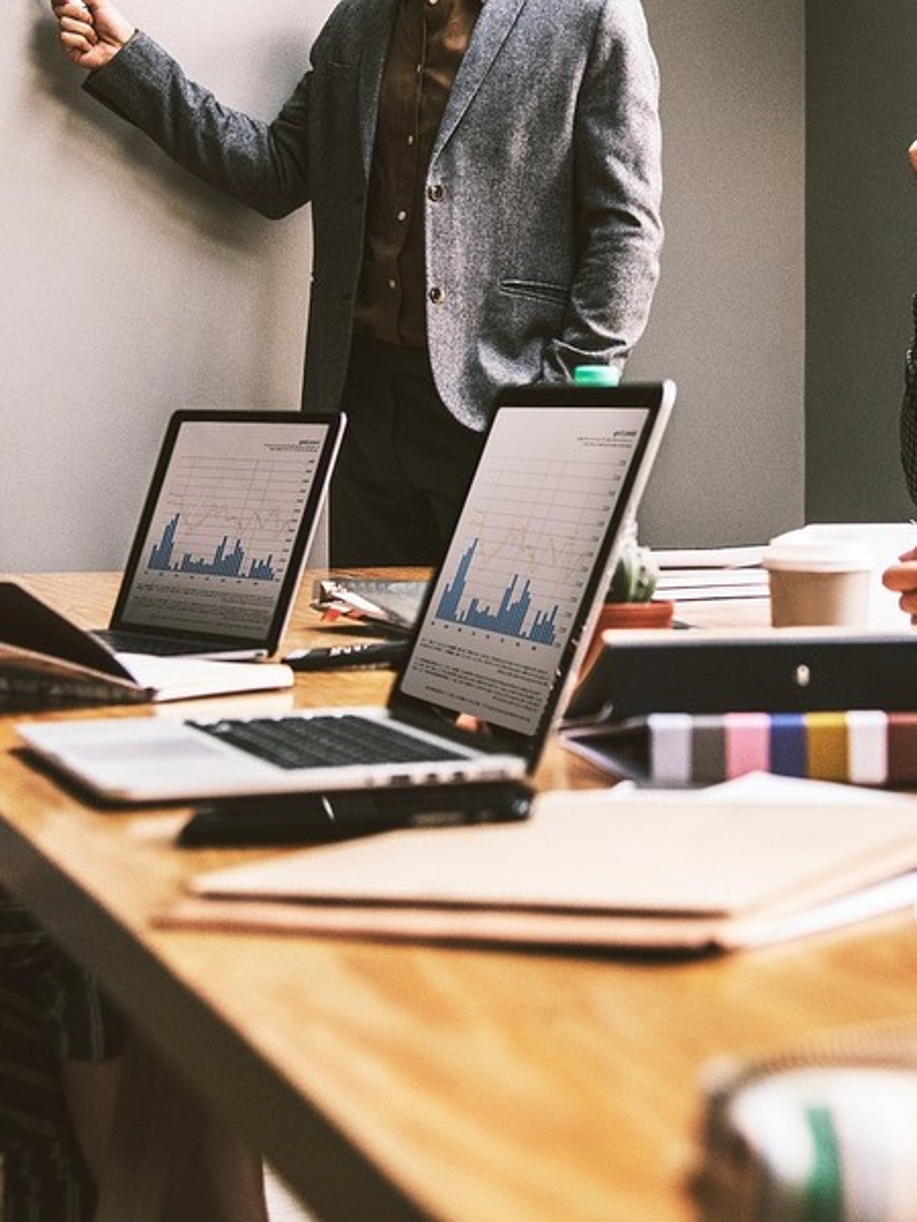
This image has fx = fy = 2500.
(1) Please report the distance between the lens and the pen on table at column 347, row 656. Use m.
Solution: About 1.79 m.
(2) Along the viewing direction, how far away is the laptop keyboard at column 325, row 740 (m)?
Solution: About 1.37 m.
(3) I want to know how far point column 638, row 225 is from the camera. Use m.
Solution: About 3.08 m.
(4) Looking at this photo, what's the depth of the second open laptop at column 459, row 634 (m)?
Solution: About 1.50 m.
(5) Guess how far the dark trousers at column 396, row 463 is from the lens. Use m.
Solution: About 3.19 m.
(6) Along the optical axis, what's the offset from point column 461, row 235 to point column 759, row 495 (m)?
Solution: About 0.94 m.
